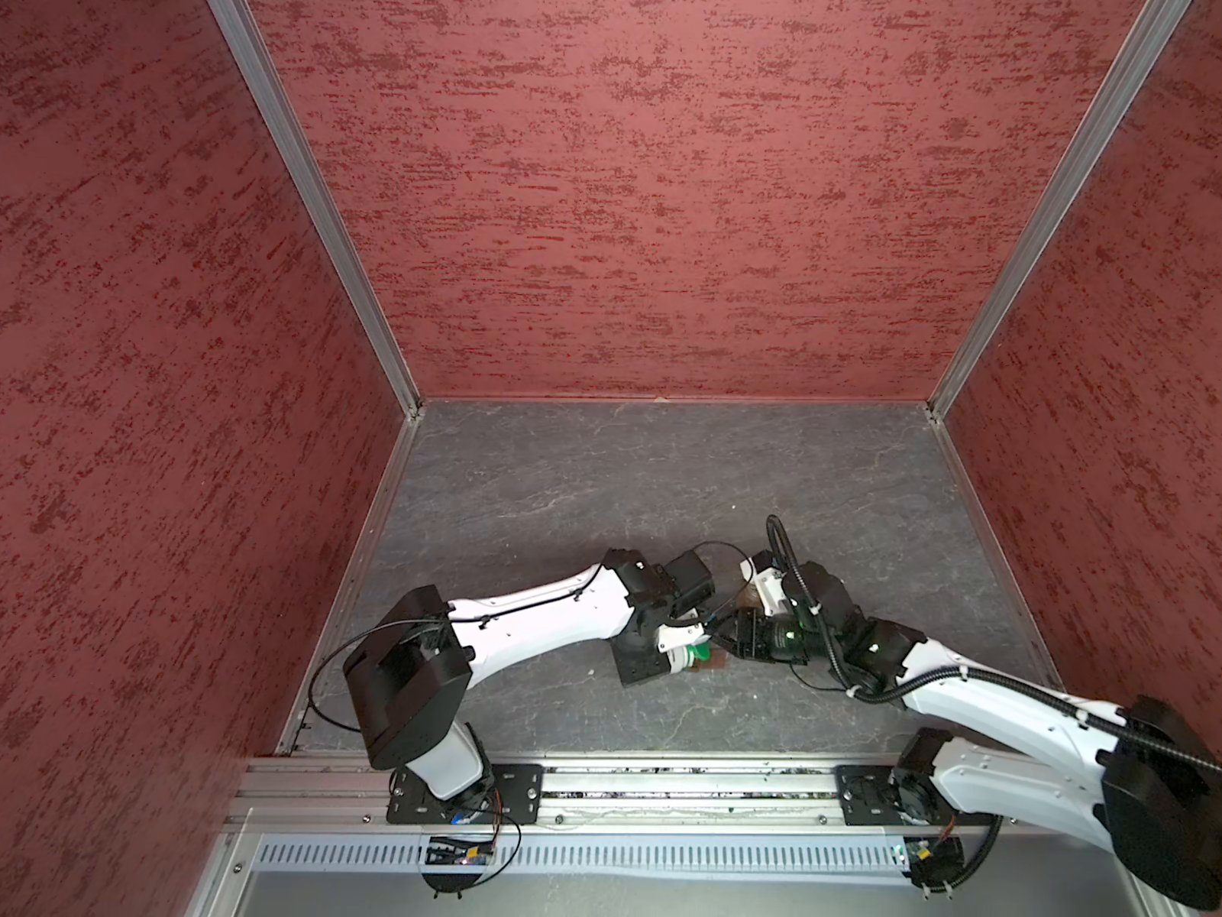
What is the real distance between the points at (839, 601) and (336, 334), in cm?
94.2
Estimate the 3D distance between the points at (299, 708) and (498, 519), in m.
0.427
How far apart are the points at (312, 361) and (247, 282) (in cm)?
17.0
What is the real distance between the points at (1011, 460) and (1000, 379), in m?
0.159
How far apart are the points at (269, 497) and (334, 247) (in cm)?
44.7
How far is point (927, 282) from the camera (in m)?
1.037
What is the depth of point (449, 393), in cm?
127.9
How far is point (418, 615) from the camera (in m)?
0.456
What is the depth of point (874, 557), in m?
0.997
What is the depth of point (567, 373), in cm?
122.0
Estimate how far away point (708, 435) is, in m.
1.185
